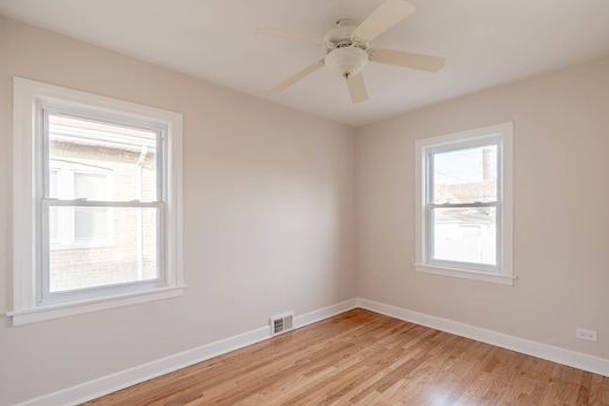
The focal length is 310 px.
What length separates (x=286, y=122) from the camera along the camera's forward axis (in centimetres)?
367

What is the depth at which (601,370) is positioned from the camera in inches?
89.7

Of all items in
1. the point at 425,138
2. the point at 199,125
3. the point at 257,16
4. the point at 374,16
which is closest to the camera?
the point at 374,16

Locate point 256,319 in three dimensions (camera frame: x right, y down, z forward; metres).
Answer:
(-0.50, 1.26, 3.28)

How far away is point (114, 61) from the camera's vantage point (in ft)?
8.35

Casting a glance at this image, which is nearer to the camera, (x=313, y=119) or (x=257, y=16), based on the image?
(x=257, y=16)

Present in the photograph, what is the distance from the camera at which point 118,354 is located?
96.2 inches

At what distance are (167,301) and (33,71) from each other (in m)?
1.89

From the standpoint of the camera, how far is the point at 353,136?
4.46m

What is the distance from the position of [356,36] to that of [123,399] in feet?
9.47

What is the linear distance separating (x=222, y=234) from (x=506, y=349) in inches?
119

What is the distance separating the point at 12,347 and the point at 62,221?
0.86 metres

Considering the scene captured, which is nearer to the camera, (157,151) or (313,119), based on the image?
(157,151)

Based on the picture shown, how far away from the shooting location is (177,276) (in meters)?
2.78

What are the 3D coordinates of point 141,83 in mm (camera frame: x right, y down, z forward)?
(-1312, -966, 2676)

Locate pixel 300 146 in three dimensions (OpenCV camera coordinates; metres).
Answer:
(-0.03, -0.68, 3.80)

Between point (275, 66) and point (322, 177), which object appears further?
point (322, 177)

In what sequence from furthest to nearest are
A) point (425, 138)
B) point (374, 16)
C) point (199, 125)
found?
point (425, 138)
point (199, 125)
point (374, 16)

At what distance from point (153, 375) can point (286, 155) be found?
2.49 m

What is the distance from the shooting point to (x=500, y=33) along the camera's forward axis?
212 centimetres

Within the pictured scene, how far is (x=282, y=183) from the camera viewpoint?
3607mm

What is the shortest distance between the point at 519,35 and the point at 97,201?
131 inches

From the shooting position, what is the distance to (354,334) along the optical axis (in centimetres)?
336
